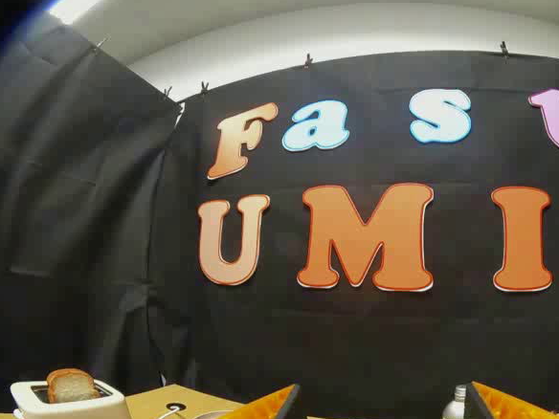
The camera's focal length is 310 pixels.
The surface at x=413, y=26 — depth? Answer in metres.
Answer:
The surface at x=413, y=26 sits about 1.098 m away.
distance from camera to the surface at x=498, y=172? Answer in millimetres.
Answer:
The depth is 678 mm.
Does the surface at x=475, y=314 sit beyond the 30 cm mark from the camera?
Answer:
Yes.
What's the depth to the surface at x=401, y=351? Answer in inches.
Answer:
Approximately 25.7 in.
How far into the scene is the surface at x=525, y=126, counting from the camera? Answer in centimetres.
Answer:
Maybe 68.0 cm.
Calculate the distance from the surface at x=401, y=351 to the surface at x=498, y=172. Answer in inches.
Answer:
23.7 in or so.
